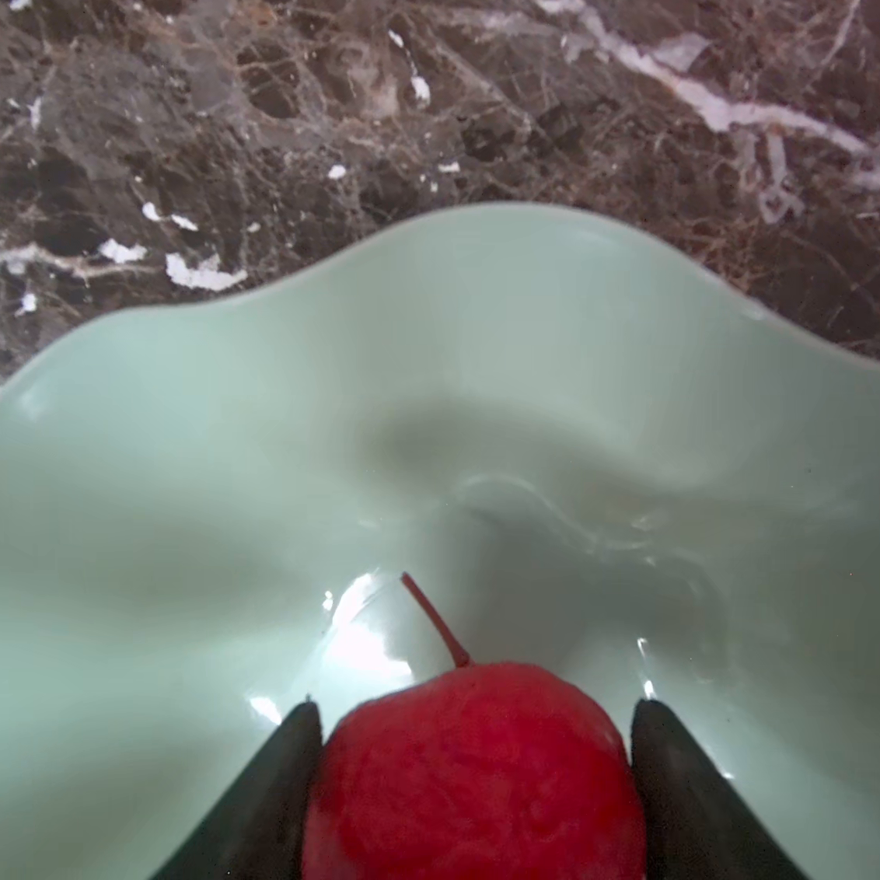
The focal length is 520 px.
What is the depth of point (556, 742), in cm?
7.3
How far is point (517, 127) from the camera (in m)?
0.135
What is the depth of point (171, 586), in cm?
10.0
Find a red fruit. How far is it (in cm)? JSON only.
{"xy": [473, 777], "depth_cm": 6.9}
